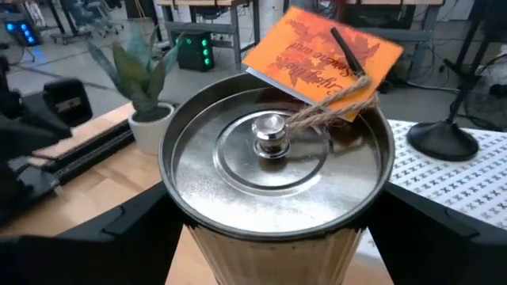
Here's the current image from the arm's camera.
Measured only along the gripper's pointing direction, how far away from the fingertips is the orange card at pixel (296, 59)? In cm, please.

1.4

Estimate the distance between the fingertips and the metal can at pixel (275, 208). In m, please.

0.033

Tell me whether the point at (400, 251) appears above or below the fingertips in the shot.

below

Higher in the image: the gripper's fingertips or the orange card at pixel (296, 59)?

the orange card at pixel (296, 59)

